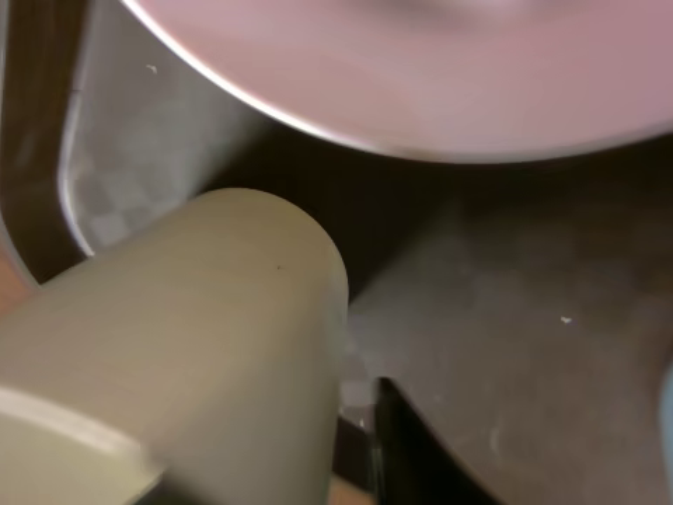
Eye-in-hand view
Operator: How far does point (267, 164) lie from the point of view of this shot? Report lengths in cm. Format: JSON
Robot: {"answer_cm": 11.9}
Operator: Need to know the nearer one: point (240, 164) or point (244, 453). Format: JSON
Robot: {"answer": "point (244, 453)"}
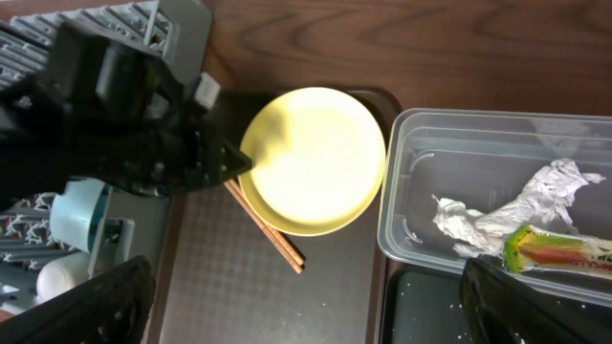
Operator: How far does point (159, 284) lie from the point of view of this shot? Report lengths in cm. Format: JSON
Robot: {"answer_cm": 42.9}
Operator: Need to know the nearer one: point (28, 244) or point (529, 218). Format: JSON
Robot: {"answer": "point (529, 218)"}
